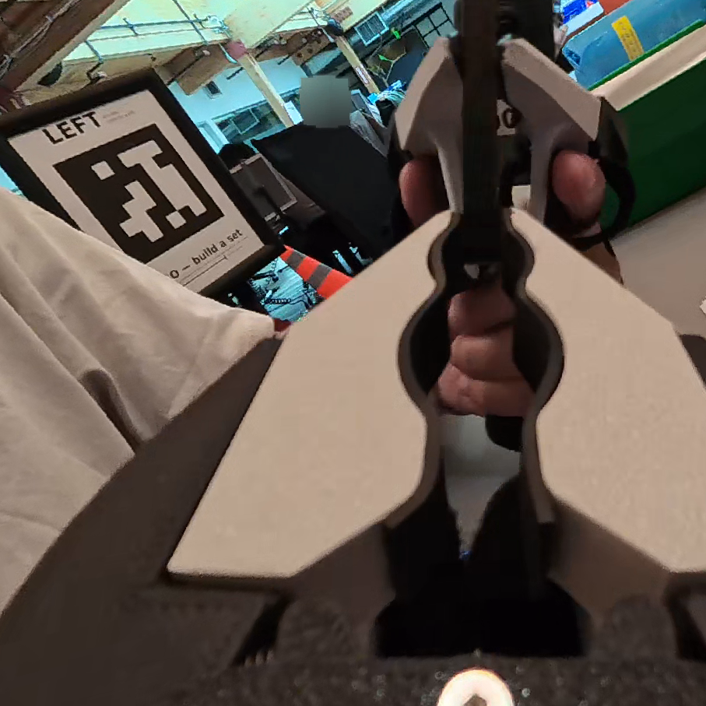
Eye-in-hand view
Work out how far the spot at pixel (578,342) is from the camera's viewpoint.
It's about 89mm away.
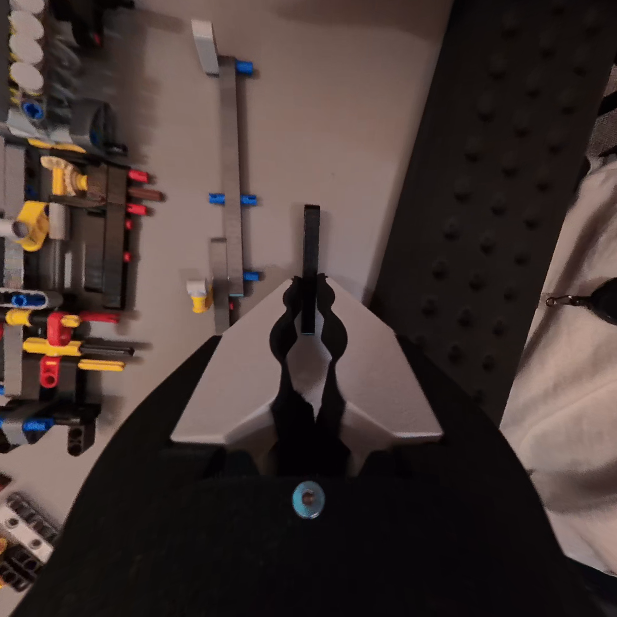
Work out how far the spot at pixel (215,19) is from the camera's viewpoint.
It's about 138mm away.
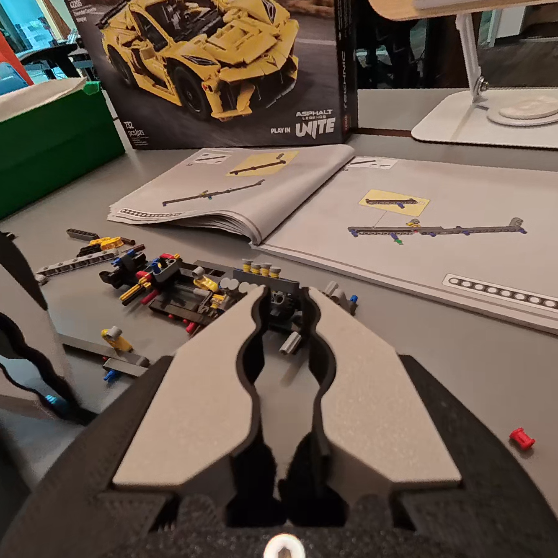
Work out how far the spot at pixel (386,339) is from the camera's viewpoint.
It's about 213mm away.
